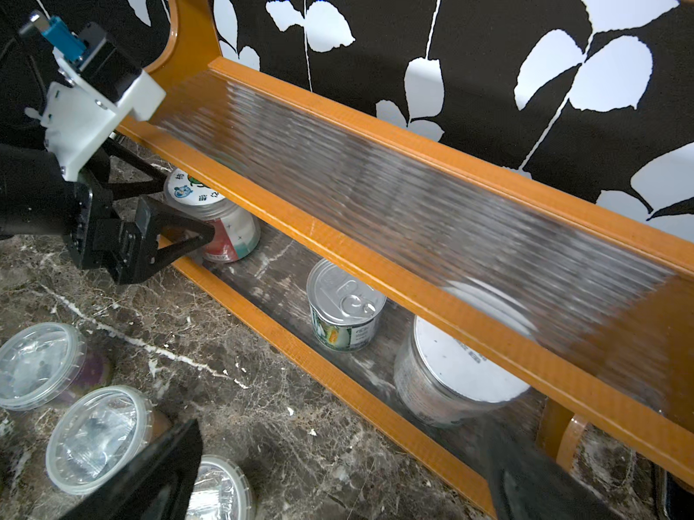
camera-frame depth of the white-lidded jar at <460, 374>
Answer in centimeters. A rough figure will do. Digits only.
19

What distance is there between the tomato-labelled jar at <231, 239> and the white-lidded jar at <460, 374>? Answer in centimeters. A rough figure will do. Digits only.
26

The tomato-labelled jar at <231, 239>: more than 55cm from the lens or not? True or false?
False

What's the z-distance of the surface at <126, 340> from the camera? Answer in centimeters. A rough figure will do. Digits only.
32

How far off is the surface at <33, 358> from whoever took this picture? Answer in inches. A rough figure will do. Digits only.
10

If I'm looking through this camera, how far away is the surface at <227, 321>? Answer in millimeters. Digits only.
331

